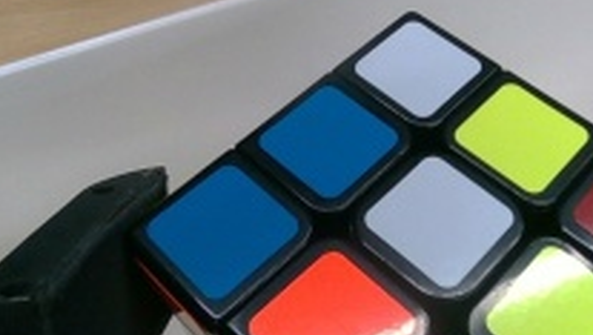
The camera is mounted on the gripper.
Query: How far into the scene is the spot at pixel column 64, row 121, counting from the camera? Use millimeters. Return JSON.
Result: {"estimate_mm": 137}
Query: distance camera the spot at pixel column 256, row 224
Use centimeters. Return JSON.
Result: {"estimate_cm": 7.8}
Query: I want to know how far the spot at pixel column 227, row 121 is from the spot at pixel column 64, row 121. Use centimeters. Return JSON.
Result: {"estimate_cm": 3.8}
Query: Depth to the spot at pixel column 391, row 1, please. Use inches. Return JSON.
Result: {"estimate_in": 5.7}
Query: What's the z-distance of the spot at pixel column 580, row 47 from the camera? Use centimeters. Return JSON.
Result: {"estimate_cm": 18.7}
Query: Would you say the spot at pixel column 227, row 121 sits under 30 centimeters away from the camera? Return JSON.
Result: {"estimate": true}
